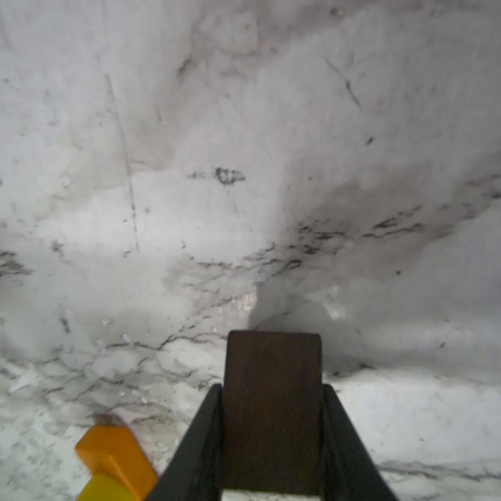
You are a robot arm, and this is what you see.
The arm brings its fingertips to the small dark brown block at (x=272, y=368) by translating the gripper 0.1 cm right, 1.8 cm up and 0.3 cm back.
